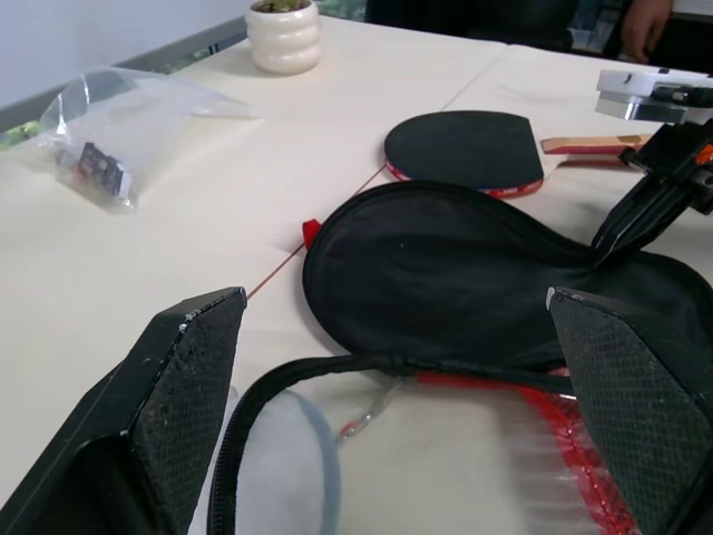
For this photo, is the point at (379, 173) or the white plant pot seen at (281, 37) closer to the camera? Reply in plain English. Looking at the point at (379, 173) and the white plant pot seen at (281, 37), what sits nearer the lens is the point at (379, 173).
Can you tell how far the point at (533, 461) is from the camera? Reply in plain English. Measured from the camera, the point at (533, 461) is 21.8cm away.
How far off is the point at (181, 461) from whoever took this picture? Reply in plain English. The camera sees the point at (181, 461) at a depth of 6.8cm.
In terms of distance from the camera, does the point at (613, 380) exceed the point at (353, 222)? nope
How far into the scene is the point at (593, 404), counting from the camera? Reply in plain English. In this image, the depth of the point at (593, 404) is roughly 8.3cm.
